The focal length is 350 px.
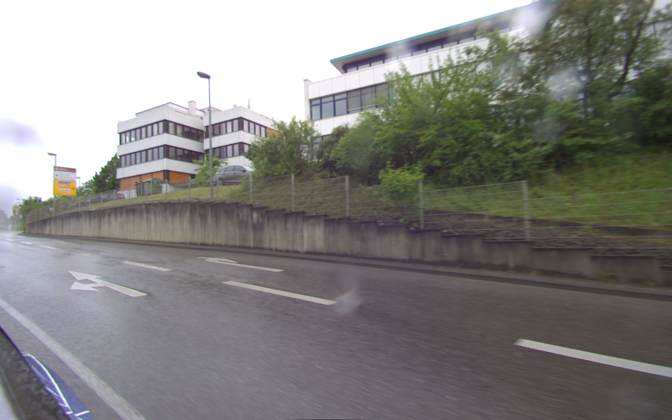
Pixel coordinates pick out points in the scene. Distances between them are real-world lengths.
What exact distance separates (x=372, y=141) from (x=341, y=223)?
365 cm

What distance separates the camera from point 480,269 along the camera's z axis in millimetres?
7957

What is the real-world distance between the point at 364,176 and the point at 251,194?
5.54 meters

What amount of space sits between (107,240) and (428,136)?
21.1m

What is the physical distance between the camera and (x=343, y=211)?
37.5 ft

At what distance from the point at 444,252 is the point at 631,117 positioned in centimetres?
649

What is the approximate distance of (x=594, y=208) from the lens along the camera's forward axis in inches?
316

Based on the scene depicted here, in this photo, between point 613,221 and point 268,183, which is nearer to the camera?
point 613,221

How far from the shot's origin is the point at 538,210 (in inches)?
343

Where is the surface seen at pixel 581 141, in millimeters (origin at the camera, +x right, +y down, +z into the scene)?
(6813, -1775, 9484)

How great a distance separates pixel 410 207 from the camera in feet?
32.3

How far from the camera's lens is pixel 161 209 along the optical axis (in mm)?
18971

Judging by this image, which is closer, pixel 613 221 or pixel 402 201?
pixel 613 221

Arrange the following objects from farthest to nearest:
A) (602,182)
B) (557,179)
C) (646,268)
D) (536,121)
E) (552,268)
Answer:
(536,121) > (557,179) > (602,182) > (552,268) > (646,268)

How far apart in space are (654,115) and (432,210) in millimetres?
6124

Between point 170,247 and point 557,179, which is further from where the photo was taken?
point 170,247

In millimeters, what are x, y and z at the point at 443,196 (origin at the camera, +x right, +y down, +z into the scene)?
(3430, -349, 10573)

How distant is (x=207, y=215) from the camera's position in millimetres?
15991

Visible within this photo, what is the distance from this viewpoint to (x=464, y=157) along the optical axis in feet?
37.7

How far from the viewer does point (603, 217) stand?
7817 mm

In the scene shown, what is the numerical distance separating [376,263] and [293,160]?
8822 mm

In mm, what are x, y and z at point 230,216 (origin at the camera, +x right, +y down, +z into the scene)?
(-4283, 333, 14852)

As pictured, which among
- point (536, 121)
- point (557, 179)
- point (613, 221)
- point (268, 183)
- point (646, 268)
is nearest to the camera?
point (646, 268)
